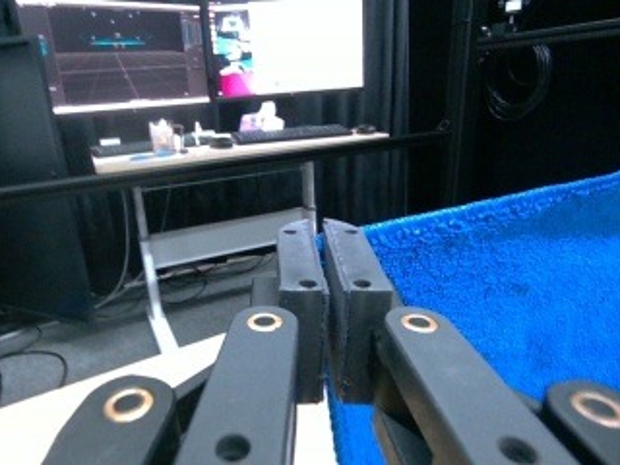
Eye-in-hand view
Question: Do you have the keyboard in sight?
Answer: Yes

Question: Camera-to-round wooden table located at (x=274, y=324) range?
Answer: Not in view

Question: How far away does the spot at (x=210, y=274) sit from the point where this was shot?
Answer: 2.18 metres

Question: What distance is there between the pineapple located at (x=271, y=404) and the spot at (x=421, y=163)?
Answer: Not in frame

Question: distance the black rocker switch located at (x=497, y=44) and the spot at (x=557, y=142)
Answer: Not in frame

